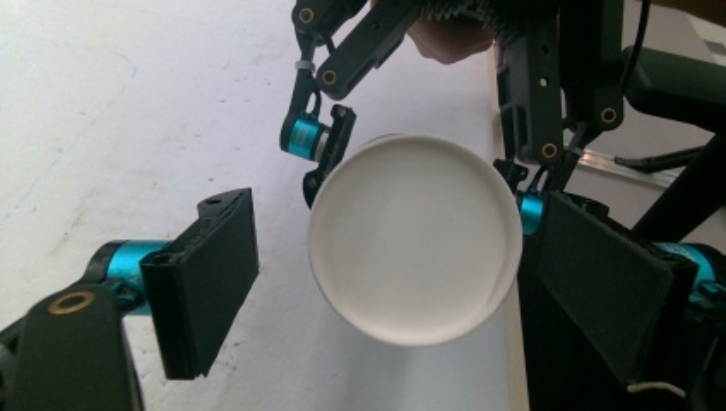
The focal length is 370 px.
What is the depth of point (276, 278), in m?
0.21
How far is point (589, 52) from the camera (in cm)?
12.3
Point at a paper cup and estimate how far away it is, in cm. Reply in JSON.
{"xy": [415, 235], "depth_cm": 10.1}
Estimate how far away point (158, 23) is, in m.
0.35
